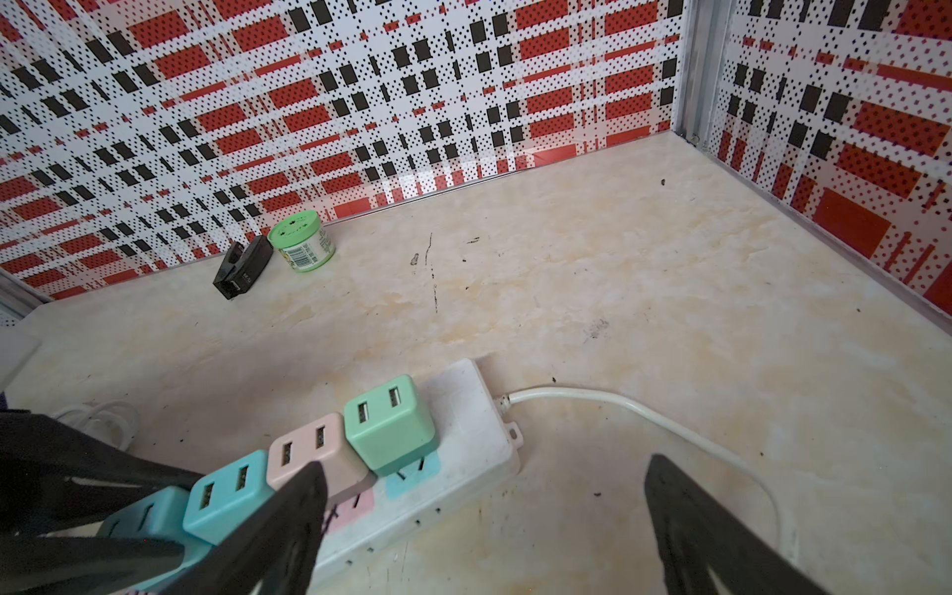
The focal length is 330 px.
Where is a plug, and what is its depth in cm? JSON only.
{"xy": [388, 420], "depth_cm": 17.5}
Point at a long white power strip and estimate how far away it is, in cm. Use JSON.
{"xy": [474, 459], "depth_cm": 19.7}
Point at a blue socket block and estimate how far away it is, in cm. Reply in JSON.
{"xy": [233, 490], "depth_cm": 16.8}
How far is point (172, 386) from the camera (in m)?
0.358
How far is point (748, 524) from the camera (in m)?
0.170
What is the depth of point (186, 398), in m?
0.339
